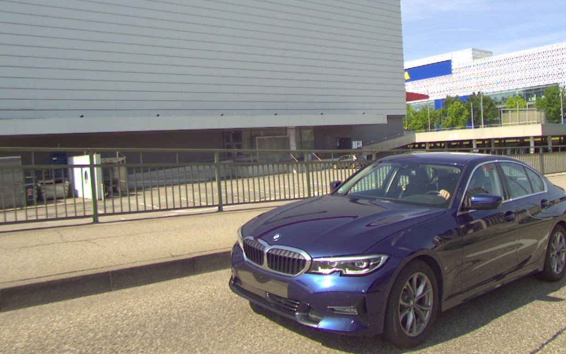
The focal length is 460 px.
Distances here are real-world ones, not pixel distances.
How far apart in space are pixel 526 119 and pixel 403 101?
54.5ft

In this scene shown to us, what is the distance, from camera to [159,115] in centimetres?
4368

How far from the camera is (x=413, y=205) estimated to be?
173 inches

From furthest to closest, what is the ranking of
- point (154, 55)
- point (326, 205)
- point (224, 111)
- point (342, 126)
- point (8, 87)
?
point (342, 126), point (224, 111), point (154, 55), point (8, 87), point (326, 205)

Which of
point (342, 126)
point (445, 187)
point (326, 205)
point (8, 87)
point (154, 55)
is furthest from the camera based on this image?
point (342, 126)

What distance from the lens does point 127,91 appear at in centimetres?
4171

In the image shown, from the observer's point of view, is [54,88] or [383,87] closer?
[54,88]

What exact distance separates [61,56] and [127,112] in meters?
7.17

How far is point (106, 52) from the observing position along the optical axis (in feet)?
133

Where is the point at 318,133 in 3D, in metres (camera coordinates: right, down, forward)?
(4.36, -5.23, 57.04)

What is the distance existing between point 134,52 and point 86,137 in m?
8.75

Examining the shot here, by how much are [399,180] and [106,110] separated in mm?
39248

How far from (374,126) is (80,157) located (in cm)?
4144

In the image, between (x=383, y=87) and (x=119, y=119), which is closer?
(x=119, y=119)

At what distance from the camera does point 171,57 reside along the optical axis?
44313 millimetres

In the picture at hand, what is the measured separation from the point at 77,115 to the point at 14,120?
7409 mm

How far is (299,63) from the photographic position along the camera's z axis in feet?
178

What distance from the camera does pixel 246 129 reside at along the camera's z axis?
49.9 m

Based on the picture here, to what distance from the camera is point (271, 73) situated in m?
51.7

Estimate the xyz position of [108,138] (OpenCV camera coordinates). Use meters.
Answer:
(-16.00, -3.41, 41.41)

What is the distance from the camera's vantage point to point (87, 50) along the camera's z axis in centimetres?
3945

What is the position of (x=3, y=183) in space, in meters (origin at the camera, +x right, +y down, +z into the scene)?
(-16.20, 0.34, 26.07)

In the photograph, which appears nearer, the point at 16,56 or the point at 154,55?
the point at 16,56
